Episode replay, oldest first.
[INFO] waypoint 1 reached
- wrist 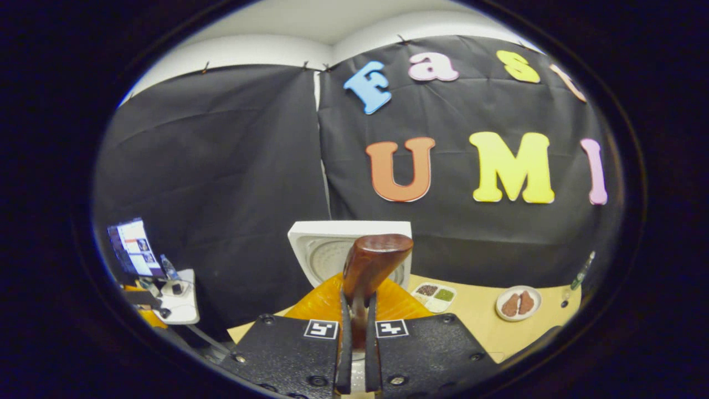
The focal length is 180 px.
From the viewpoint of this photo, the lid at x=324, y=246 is 32.2 centimeters away.
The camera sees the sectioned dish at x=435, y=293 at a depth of 53.7 centimeters.
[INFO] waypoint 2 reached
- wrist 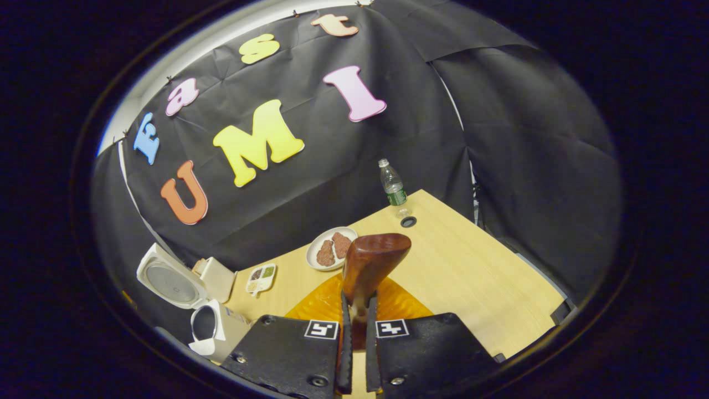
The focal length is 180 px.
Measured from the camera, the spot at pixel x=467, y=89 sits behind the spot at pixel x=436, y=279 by 19.2 centimeters.
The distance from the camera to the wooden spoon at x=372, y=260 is 7.8 centimeters.
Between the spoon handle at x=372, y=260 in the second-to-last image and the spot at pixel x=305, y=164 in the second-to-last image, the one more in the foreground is the spoon handle at x=372, y=260 in the second-to-last image.
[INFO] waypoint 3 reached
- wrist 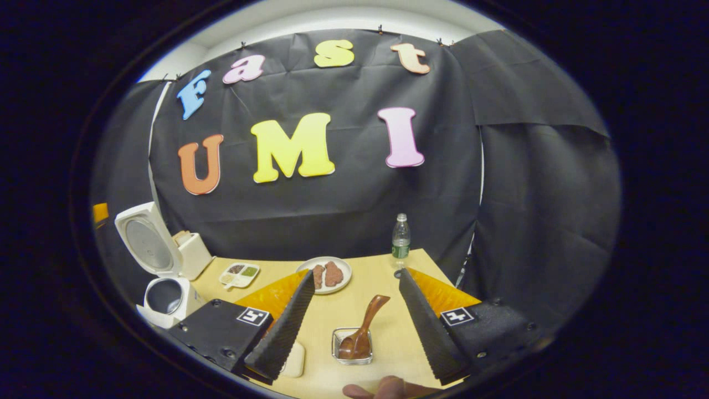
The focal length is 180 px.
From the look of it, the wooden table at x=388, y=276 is 54.8 centimeters from the camera.
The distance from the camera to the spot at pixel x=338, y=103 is 69.7 centimeters.
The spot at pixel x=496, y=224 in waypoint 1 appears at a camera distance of 53.8 centimeters.
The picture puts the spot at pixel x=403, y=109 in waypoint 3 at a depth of 71.5 centimeters.
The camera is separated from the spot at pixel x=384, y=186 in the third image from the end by 81.4 centimeters.
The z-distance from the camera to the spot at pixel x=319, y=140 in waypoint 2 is 68.7 centimeters.
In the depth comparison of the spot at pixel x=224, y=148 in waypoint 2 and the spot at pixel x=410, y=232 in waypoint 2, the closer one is the spot at pixel x=410, y=232 in waypoint 2.
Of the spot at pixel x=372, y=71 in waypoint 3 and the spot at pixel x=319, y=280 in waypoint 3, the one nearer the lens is the spot at pixel x=319, y=280 in waypoint 3.
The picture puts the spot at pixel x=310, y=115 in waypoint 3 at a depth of 69.0 centimeters.
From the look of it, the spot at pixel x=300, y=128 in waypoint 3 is 69.6 centimeters from the camera.
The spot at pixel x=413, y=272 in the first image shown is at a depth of 77.3 centimeters.
